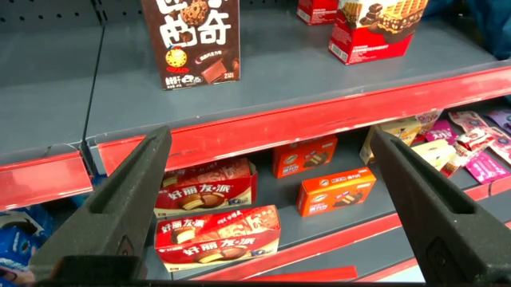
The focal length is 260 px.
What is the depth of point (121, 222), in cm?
7.6
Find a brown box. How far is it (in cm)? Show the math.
Pixel: (192, 25)
Endpoints: (152, 45), (239, 43)
Span in the image = √((239 - 152)² + (45 - 43)²) = 87 px
True span ≈ 8.9 cm
Depth = focal length × true span / span in the image = 260 × 8.9 / 87 = 26.6 cm
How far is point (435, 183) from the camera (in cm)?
9.0
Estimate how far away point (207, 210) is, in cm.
64.9
